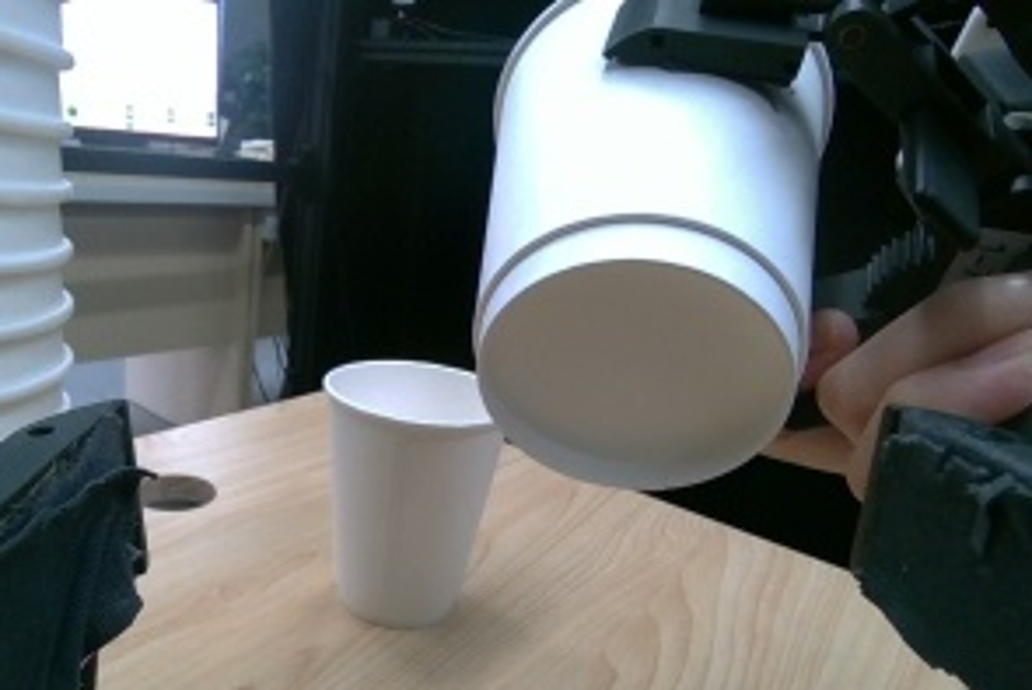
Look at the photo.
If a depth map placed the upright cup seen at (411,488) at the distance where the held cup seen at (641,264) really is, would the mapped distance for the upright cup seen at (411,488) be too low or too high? Too low.
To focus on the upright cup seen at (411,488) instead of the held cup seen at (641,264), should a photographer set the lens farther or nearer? Farther.
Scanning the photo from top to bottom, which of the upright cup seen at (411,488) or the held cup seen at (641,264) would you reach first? The held cup.
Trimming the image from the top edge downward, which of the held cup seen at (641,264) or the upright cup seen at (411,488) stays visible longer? The upright cup.
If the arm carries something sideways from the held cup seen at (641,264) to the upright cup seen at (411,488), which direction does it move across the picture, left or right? Left.
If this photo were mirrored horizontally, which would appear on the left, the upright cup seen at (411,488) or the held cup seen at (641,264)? The held cup.
